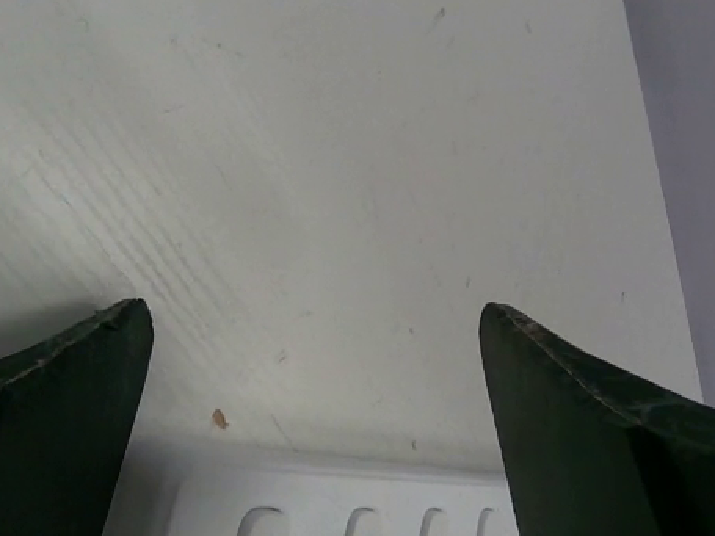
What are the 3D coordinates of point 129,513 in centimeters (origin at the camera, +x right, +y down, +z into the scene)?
(-4.9, 5.3, 13.1)

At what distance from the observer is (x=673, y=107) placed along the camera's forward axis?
582mm

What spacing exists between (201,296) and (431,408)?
13.4cm

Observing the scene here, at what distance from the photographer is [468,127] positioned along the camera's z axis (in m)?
0.296

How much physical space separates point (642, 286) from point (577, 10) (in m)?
0.248

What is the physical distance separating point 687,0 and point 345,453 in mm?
498

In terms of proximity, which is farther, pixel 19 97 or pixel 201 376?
pixel 201 376

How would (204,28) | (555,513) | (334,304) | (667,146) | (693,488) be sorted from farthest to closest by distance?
(667,146)
(334,304)
(204,28)
(555,513)
(693,488)

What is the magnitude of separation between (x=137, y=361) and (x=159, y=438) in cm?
3.0

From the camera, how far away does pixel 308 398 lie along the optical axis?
20.8 cm

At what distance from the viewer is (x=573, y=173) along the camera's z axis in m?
0.409

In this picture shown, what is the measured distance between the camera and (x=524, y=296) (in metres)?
0.347

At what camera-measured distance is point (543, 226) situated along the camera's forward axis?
1.210 feet

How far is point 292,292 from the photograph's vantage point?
0.203 meters

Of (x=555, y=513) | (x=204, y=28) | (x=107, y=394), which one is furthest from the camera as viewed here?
(x=204, y=28)

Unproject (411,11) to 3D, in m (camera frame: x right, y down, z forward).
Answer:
(0.023, -0.109, 0.258)

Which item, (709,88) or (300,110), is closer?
(300,110)

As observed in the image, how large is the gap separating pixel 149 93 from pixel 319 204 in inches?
2.82

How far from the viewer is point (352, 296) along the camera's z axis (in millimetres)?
227

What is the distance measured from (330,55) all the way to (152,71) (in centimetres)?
7.6

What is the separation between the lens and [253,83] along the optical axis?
7.40 inches

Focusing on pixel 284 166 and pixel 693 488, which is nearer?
pixel 693 488

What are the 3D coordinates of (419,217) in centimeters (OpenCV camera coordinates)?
(2.6, -2.2, 26.2)
